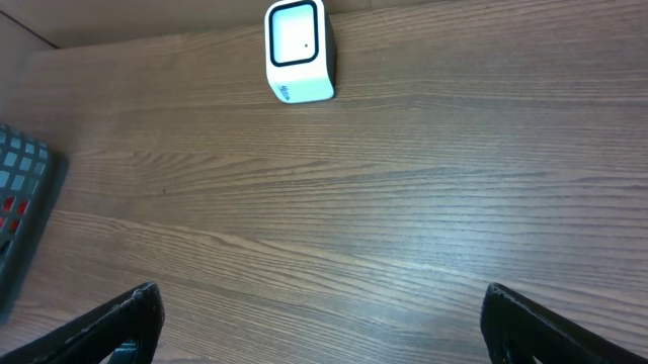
Q: The small white box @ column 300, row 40 closer than 50 centimeters to the fingertips? Return a boolean.
A: True
